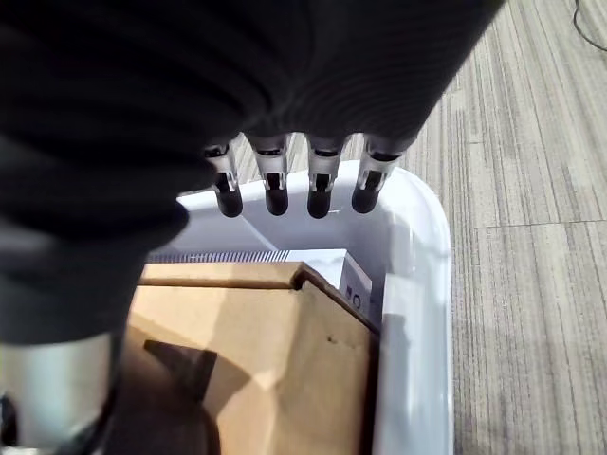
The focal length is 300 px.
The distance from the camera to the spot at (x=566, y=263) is 0.54 m.
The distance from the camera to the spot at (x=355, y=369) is 0.14 m.
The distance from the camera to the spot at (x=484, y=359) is 0.53 m.
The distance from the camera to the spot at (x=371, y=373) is 0.16 m.
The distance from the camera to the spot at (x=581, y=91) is 0.65 m.
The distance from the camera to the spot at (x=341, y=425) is 0.12 m.
